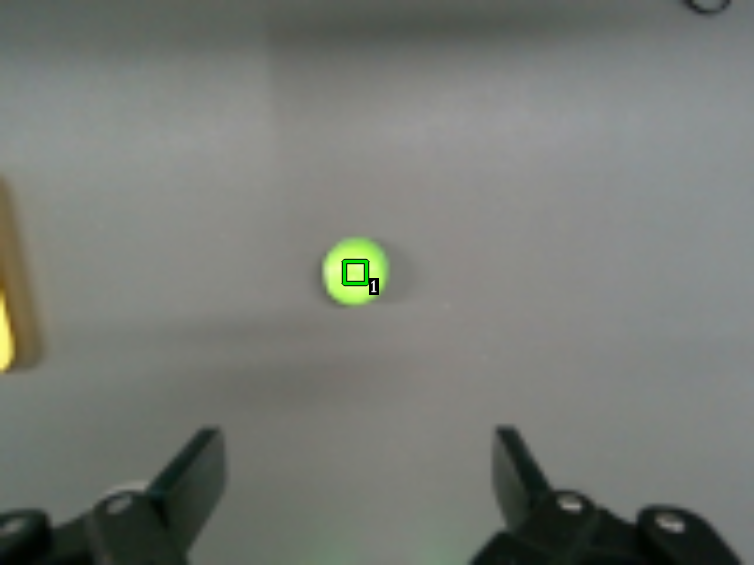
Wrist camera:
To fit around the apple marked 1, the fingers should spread 7 cm.
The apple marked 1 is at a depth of 51 cm.
